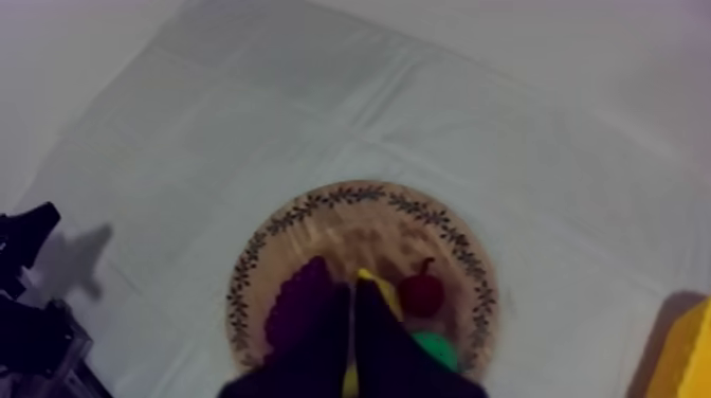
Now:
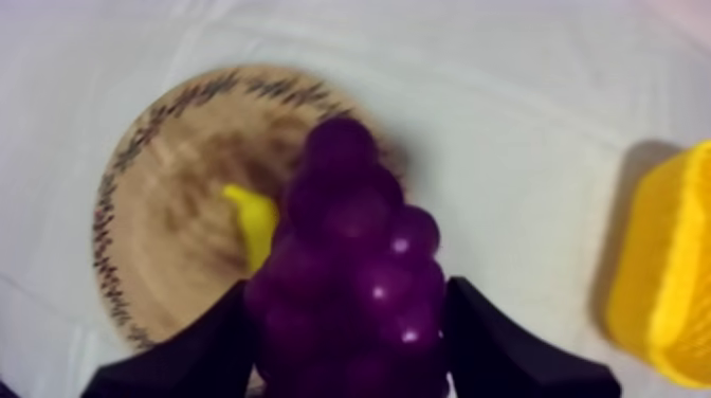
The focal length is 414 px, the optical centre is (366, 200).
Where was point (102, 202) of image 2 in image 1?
[248, 252]
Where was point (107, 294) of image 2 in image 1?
[232, 323]
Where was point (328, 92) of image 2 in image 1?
[449, 218]
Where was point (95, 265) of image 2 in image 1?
[228, 297]
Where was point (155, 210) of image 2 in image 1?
[294, 271]
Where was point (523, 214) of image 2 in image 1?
[574, 334]
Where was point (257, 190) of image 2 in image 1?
[384, 278]
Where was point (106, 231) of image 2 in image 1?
[246, 275]
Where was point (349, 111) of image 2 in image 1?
[462, 236]
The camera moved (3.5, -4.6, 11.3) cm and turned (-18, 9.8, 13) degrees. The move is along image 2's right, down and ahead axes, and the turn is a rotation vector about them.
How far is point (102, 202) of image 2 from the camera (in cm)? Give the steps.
Same point in image 1: (248, 252)
Lens distortion: too large to triangulate
Estimated depth ≈ 33.9 cm
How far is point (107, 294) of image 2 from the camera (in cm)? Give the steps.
Same point in image 1: (232, 323)
Lens distortion: too large to triangulate
Estimated depth ≈ 32.9 cm
